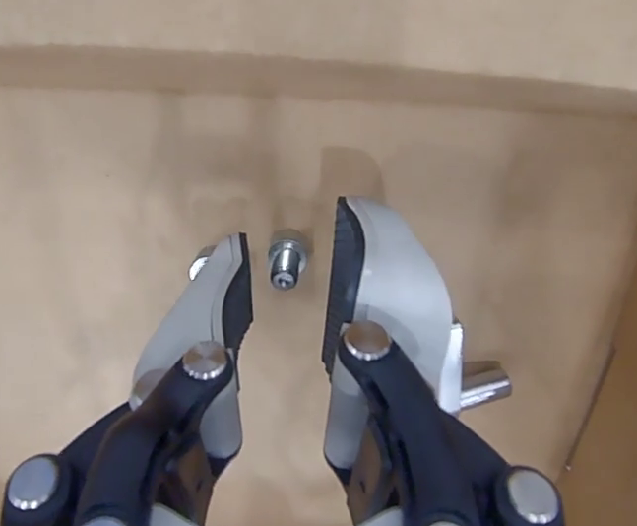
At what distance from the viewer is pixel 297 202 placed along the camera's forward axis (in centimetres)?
13.9

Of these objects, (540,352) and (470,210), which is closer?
(470,210)

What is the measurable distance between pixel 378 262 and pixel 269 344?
6.7 centimetres

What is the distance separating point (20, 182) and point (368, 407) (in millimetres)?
120

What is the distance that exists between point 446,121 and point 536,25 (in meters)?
0.068

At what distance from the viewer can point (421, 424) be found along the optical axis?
0.262 ft

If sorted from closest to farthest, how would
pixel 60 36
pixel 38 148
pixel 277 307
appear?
1. pixel 60 36
2. pixel 38 148
3. pixel 277 307

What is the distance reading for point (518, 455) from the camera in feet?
0.601

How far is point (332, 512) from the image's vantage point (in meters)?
0.197

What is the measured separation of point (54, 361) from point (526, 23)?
170 mm

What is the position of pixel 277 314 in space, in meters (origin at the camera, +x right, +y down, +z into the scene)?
(-0.011, 0.017, 0.155)

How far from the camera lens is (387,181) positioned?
0.449ft

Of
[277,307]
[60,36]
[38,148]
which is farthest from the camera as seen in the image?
[277,307]

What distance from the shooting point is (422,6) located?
61 millimetres

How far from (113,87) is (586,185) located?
13.4 centimetres

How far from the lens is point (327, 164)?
13.4cm

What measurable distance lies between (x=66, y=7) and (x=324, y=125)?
0.080 metres

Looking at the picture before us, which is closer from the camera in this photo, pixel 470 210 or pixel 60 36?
pixel 60 36

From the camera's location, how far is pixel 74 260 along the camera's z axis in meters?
0.144

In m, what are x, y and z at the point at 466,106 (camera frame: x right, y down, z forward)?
(0.041, -0.042, 0.129)

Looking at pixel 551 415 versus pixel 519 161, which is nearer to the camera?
pixel 519 161

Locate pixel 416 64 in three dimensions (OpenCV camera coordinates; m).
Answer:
(0.014, -0.027, 0.063)

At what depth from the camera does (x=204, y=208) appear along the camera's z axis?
0.138m
